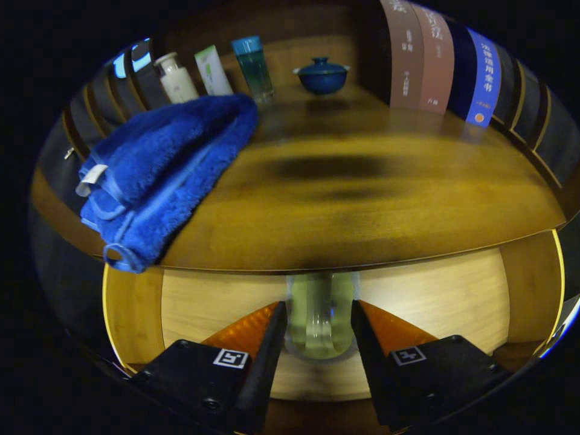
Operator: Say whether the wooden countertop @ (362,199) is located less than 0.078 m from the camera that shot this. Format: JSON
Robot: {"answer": false}
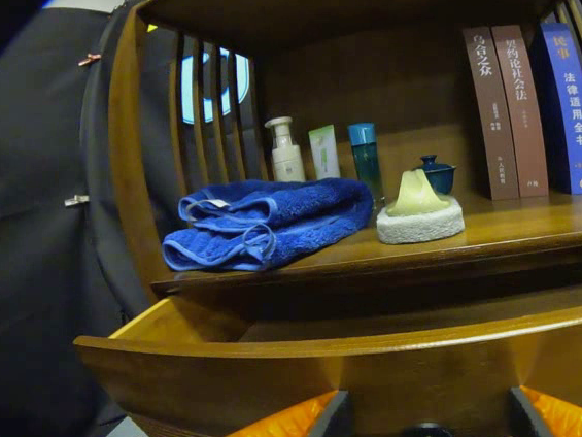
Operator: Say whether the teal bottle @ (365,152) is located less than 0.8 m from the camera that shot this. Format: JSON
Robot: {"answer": true}
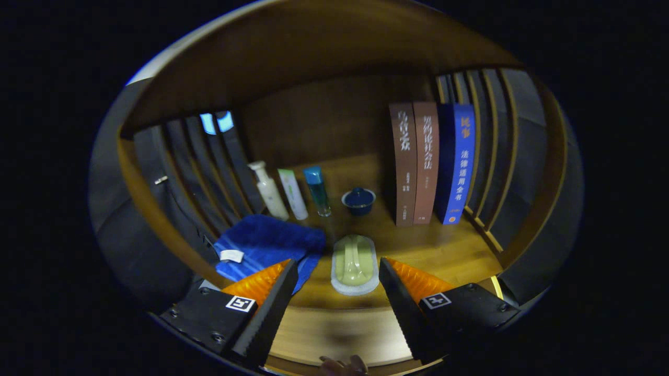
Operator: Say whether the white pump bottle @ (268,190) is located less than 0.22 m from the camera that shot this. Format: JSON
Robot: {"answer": false}
